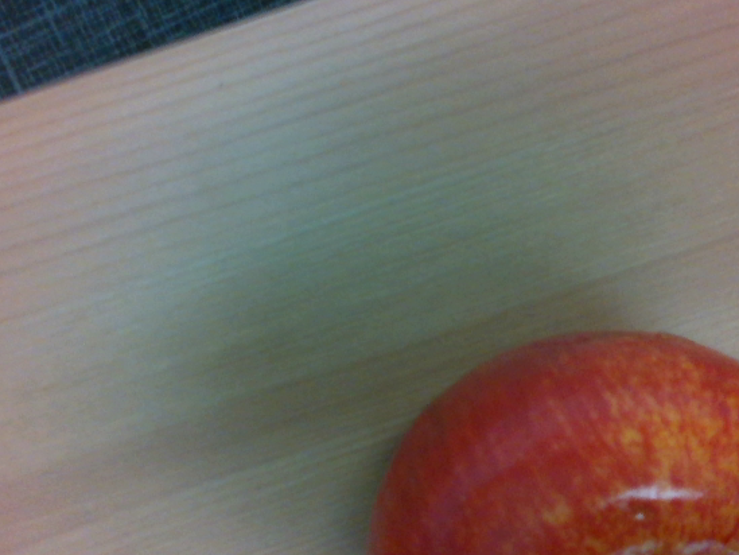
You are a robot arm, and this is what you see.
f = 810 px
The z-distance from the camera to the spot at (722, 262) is 142 millimetres.
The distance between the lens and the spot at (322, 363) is 142 millimetres.
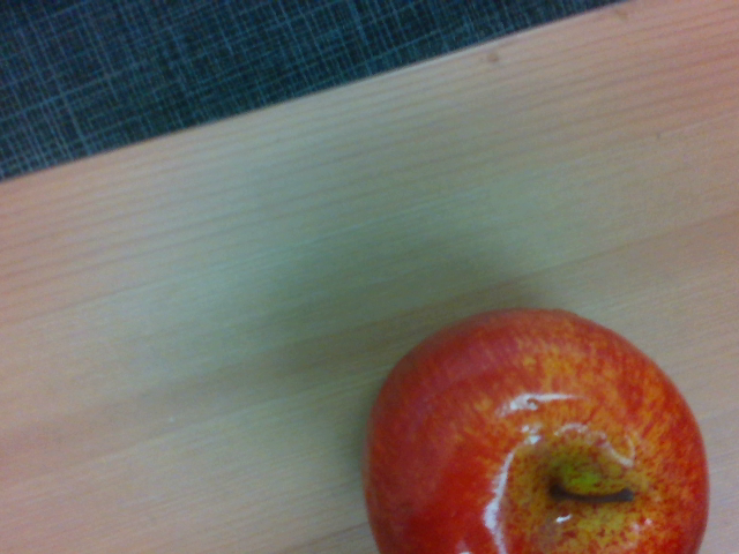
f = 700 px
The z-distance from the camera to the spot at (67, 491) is 175 millimetres.
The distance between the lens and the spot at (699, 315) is 181 millimetres.
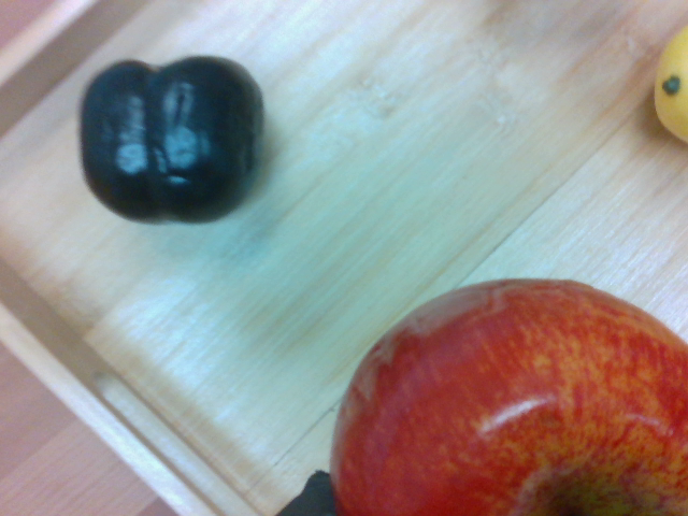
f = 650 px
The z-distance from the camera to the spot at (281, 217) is 241 millimetres.
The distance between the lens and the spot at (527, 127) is 244 millimetres.
